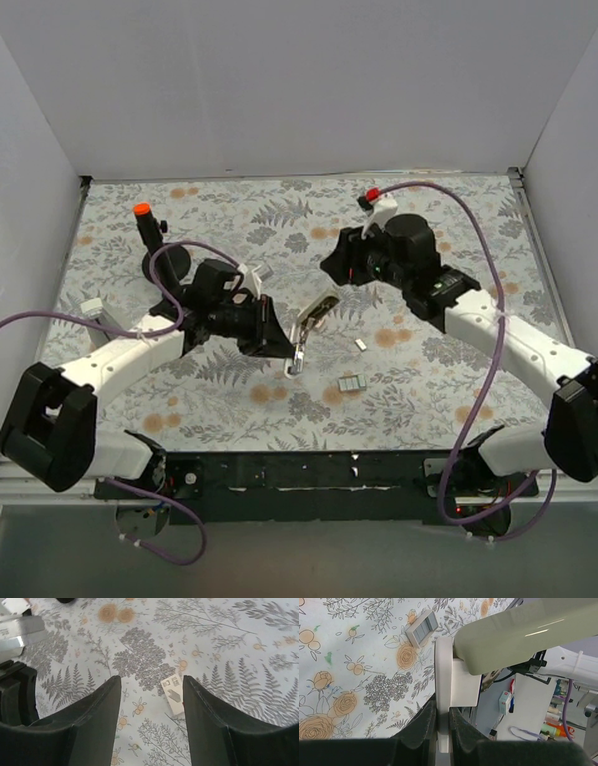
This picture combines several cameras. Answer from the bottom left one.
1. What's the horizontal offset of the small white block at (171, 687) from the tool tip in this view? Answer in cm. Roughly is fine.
Right: 3 cm
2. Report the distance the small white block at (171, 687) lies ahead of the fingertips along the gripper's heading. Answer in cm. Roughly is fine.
9 cm
